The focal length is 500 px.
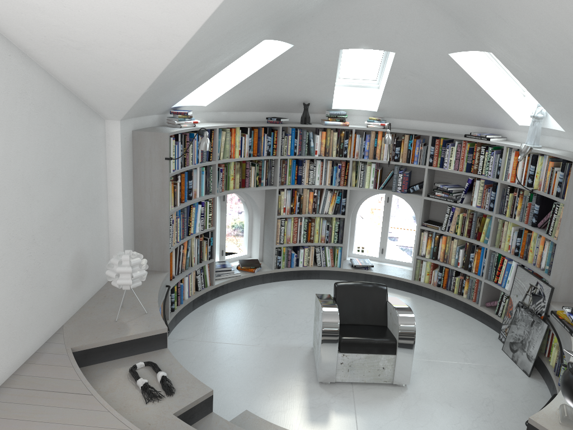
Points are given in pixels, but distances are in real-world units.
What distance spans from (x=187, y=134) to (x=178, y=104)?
35 centimetres

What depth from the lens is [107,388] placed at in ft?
10.9

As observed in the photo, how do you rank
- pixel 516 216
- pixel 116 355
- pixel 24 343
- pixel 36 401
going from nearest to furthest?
pixel 36 401
pixel 24 343
pixel 116 355
pixel 516 216

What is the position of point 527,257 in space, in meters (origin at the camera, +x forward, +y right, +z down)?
(5.15, 2.51, 0.59)

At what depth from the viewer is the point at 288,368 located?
15.1 ft

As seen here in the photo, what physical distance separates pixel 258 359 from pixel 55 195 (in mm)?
2393

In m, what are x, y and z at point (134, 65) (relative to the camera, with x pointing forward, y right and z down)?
(3.11, -0.96, -0.84)

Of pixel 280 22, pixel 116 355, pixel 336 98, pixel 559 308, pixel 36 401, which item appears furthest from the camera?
pixel 336 98

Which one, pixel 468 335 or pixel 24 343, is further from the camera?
pixel 468 335

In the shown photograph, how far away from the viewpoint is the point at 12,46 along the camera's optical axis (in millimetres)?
2912

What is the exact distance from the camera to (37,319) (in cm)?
340

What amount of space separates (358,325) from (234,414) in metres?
1.43

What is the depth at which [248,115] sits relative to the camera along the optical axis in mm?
6117

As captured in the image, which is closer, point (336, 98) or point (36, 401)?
point (36, 401)

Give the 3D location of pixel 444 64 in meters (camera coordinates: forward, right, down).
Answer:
(5.01, 1.60, -1.37)

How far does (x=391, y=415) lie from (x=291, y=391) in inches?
33.7

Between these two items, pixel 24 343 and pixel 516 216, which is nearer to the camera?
pixel 24 343

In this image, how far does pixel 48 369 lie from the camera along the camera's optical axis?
3.22m

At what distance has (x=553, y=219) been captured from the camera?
4695mm

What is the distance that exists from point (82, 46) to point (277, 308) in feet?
12.3

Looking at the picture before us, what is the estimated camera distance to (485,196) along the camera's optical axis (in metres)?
5.61

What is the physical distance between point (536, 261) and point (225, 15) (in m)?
4.05

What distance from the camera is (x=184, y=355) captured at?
15.5 feet
